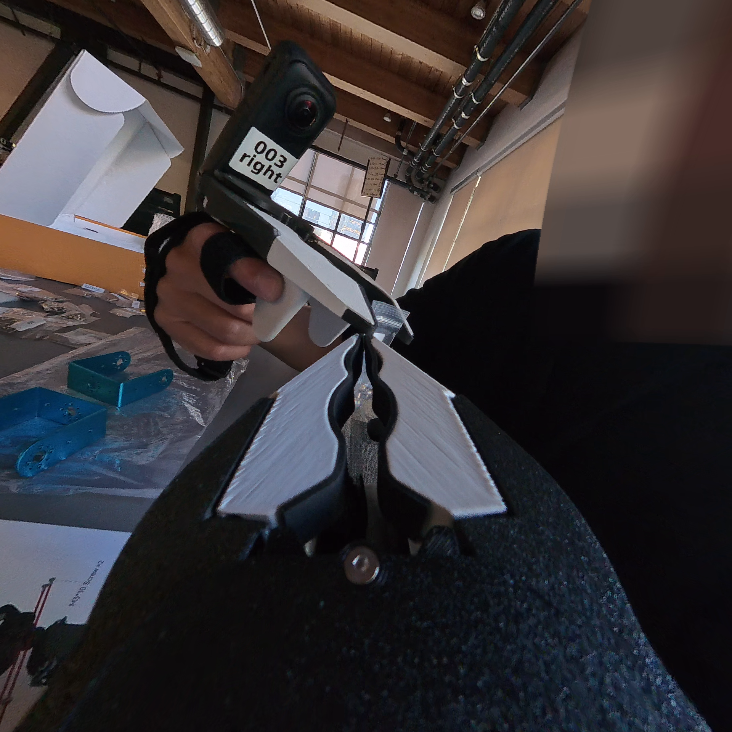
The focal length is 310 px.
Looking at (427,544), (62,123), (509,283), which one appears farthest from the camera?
(62,123)

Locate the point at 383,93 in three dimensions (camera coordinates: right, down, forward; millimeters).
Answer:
(238, -3656, 4128)

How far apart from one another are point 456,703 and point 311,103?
0.855ft

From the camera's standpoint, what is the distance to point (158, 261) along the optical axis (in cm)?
19.7

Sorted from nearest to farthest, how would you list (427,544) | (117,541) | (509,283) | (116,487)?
(427,544) < (117,541) < (116,487) < (509,283)

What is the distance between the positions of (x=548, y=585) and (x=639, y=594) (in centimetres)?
25.0

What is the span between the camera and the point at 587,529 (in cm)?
6.1

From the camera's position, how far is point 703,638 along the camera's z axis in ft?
0.60

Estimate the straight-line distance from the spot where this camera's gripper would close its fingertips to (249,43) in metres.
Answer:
5.82

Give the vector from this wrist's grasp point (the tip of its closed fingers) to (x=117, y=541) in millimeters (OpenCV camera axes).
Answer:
(-143, 116, 24)

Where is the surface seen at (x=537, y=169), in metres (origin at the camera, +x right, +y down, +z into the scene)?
(1.587, -1.824, 2.844)

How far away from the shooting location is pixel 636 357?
257 millimetres

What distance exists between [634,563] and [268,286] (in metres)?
0.30

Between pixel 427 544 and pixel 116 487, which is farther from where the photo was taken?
pixel 116 487

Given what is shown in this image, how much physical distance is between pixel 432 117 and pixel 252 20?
2.50m

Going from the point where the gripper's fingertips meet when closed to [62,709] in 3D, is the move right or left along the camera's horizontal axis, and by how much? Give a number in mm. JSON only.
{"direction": "left", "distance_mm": 40}

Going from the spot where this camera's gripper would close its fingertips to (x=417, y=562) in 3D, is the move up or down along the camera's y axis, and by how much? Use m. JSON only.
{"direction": "down", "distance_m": 0.048}

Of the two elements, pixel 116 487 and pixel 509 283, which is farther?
pixel 509 283

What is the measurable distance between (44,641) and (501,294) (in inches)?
16.64

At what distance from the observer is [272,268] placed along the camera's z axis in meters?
0.16

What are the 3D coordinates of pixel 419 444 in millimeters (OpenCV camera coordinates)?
(14, 20, 79)

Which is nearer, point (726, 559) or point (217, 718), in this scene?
point (217, 718)

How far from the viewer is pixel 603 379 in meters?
0.27

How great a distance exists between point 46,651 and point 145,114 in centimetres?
87.1

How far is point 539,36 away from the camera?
2761 mm

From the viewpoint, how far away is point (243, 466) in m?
0.07

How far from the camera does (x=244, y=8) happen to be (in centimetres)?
376.8
